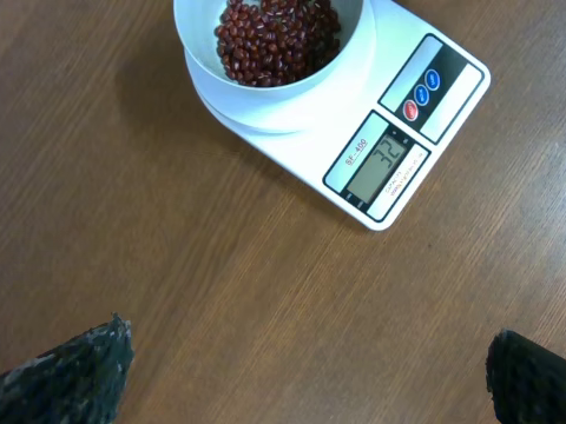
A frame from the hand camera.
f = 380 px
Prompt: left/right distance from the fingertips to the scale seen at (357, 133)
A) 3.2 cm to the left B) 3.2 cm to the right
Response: B) 3.2 cm to the right

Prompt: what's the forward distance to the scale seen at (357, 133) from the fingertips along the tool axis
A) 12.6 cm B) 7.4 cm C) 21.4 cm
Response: C) 21.4 cm

